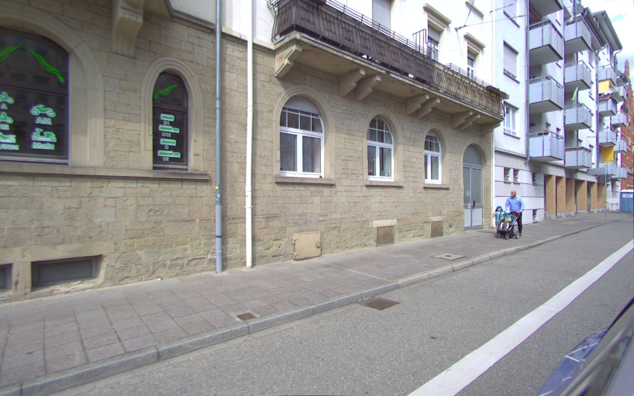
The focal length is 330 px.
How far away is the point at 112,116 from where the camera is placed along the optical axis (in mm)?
5206

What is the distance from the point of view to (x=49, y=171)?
4.64 meters

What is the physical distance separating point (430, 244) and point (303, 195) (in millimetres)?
4648

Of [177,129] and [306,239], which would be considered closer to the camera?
[177,129]

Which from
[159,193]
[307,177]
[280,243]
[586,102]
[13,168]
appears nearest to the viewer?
[13,168]

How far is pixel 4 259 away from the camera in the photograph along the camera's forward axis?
14.3 feet

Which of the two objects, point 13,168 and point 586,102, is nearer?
point 13,168

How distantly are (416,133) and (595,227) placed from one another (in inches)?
483

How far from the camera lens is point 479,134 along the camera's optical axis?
13.8 metres

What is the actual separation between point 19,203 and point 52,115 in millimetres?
1389

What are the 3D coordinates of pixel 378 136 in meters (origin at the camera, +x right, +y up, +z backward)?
(2.15, 1.82, -10.73)

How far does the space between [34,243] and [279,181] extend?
4222 mm

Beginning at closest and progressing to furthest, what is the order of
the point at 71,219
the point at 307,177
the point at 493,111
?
1. the point at 71,219
2. the point at 307,177
3. the point at 493,111

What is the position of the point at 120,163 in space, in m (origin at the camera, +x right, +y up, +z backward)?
(-3.09, 0.47, -5.26)

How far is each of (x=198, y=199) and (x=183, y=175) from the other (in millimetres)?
535

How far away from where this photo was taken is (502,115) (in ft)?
50.6

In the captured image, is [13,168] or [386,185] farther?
[386,185]

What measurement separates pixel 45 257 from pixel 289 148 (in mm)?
5264

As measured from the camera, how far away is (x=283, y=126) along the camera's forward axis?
7.62 m

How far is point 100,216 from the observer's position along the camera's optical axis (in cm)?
510

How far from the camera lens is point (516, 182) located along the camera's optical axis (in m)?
16.5

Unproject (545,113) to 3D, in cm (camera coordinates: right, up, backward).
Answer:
(1382, 464, -1952)

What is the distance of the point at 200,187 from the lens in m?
6.11
